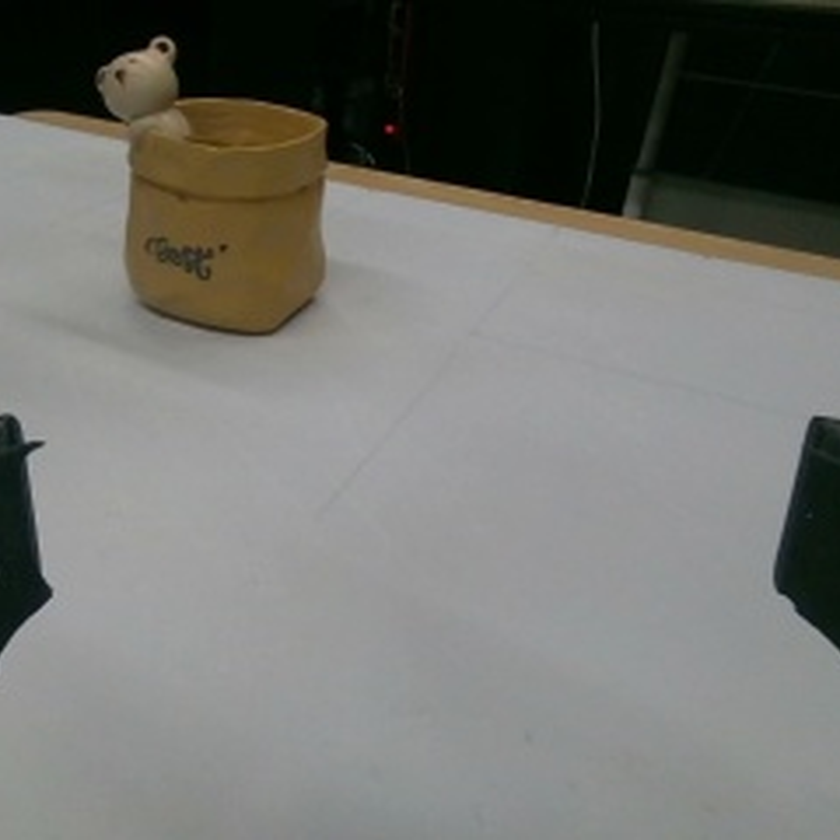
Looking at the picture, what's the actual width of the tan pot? approx. 0.075 metres
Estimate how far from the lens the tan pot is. approx. 0.293 metres
